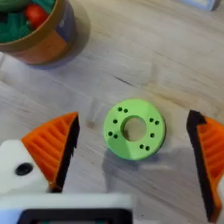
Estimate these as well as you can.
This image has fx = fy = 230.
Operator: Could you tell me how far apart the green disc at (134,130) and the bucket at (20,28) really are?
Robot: 8.9 in
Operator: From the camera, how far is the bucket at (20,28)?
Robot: 13.4 in
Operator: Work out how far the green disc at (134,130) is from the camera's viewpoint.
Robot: 13.4 in
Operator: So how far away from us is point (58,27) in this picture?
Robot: 12.5 in
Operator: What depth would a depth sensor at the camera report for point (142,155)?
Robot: 12.3 in
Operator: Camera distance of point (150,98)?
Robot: 13.6 in
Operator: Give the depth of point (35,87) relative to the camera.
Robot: 15.3 in
